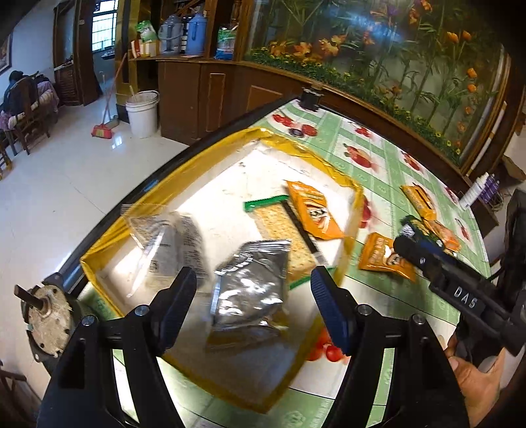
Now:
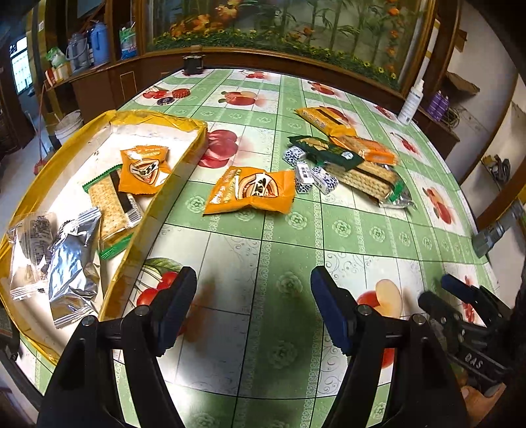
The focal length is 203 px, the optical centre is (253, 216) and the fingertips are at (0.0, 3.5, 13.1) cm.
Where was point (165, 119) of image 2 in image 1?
[323, 165]
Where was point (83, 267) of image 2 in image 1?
[281, 300]
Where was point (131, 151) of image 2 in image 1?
[295, 186]
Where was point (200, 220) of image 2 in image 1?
[355, 272]
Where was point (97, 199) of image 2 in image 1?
[273, 227]
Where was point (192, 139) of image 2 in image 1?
[345, 195]
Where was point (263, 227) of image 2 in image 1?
[390, 286]
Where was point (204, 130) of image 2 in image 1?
[360, 193]
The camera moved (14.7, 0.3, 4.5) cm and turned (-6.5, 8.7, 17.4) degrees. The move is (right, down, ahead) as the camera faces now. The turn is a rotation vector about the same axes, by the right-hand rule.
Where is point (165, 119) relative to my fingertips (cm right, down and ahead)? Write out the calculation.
In image 1: (323, 165)
Lens distortion: too large to triangulate
Depth ≈ 23.0 cm
Right of the camera ≈ -11.7 cm
Down from the camera ≈ -12.9 cm
Offset = (right, down, depth) - fingertips = (-11.7, -12.9, 23.0) - (0.0, 3.5, 13.1) = (-11.7, -16.4, 9.9) cm
Between the fingers? no
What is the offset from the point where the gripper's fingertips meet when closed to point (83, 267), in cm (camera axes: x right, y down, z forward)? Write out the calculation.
In image 1: (281, 300)
Lens distortion: too large to triangulate
Depth ≈ 11.4 cm
Right of the camera ≈ -13.3 cm
Down from the camera ≈ 4.0 cm
Offset = (right, down, depth) - fingertips = (-13.3, 4.0, 11.4) - (0.0, 3.5, 13.1) = (-13.3, 0.5, -1.7) cm
Between the fingers? no
